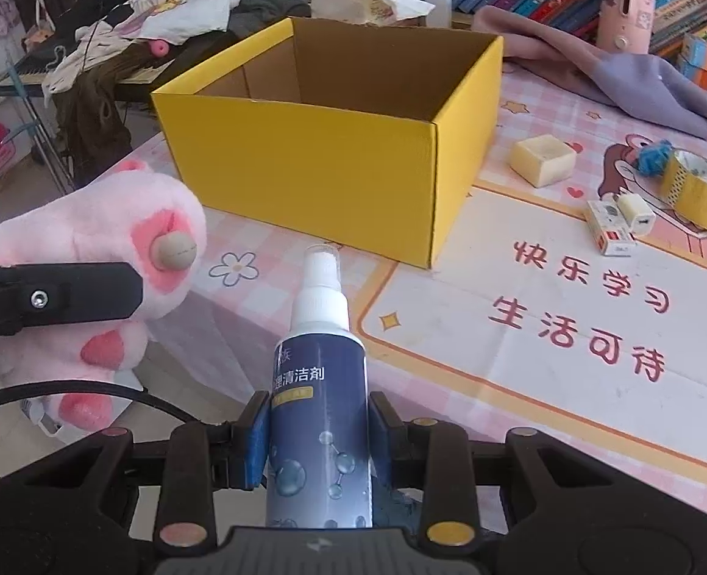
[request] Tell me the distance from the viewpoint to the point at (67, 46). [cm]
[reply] roughly 77.8 centimeters
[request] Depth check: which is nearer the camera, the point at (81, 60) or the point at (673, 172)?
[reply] the point at (673, 172)
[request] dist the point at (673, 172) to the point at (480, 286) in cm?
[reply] roughly 25.3 centimeters
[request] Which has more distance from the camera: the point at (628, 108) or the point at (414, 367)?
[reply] the point at (628, 108)
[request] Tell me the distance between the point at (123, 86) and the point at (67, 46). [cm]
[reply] roughly 31.6 centimeters
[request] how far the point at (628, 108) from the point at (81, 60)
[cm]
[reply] roughly 96.2 centimeters
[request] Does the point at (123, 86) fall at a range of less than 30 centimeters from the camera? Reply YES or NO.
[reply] NO
